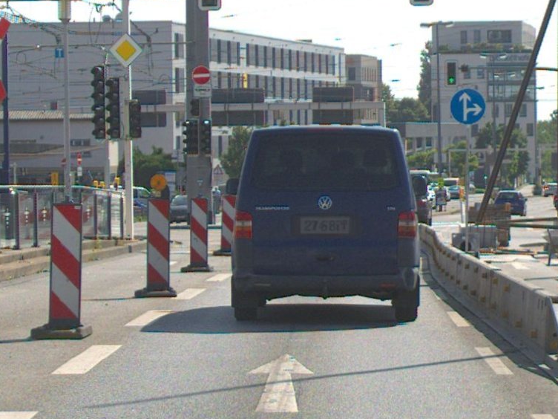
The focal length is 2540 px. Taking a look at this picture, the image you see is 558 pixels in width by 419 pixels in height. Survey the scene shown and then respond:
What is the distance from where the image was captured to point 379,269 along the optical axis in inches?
954

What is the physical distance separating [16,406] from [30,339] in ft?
20.7

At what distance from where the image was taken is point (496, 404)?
16161 millimetres

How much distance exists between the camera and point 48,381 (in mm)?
17918

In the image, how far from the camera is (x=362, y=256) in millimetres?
24192

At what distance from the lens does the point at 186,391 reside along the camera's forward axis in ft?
56.6

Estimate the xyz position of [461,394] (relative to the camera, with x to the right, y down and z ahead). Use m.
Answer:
(1.20, 1.22, 16.81)

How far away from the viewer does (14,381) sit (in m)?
17.9

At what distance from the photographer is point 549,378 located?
18.2 meters

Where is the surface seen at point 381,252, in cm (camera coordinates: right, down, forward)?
(97, 41, 2423)

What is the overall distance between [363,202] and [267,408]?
8487 millimetres

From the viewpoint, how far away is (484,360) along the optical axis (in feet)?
65.5

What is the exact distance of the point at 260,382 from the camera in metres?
17.8

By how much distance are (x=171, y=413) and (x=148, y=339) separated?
6.69m

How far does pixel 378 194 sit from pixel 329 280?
3.12 ft

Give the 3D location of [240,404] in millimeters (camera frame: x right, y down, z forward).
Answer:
(-241, 1226, 16106)
